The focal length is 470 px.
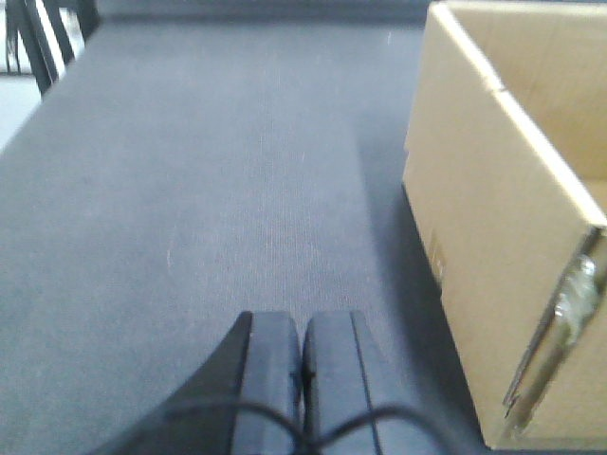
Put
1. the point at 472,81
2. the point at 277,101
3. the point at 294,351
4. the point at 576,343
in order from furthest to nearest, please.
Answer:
the point at 277,101
the point at 472,81
the point at 576,343
the point at 294,351

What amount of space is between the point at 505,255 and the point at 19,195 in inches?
18.97

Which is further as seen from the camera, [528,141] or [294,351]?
[528,141]

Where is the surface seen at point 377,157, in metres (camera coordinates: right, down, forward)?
(0.106, -0.061, 0.578)

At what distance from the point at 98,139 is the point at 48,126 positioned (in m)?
0.08

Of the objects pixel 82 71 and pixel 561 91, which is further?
pixel 82 71

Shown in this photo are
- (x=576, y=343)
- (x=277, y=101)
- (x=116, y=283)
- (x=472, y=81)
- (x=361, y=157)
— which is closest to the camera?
(x=576, y=343)

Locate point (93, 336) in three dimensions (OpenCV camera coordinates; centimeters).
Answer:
(-15.9, 10.4, 37.4)

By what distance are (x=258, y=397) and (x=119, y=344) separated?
13.00 inches

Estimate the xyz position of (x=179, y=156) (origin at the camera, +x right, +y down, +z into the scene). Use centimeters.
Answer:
(-13.7, -6.1, 56.8)

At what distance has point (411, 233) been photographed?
47.4cm

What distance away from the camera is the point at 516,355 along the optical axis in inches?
10.35

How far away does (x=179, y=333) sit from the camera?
1.242 ft

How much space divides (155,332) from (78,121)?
0.37 metres

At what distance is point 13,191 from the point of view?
0.51 m

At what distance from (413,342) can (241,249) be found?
179 mm

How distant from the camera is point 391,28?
90.3 centimetres

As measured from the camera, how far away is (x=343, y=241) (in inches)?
18.25

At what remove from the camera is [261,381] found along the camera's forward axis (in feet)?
0.26

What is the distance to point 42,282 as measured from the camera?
414 mm

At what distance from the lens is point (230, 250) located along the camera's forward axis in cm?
45.0

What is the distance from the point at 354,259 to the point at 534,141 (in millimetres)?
229
